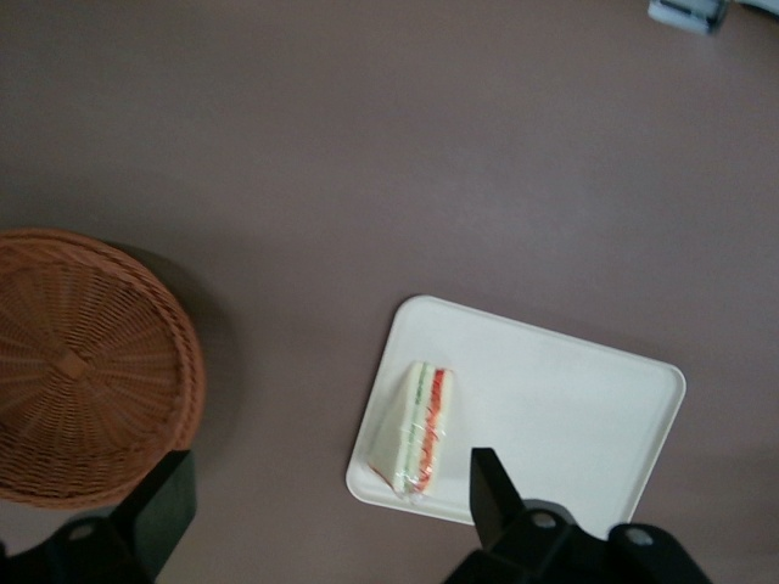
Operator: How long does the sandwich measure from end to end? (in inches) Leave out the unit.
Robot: 5.7
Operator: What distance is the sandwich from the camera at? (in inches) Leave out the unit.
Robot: 20.0
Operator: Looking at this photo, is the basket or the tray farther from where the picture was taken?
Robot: tray
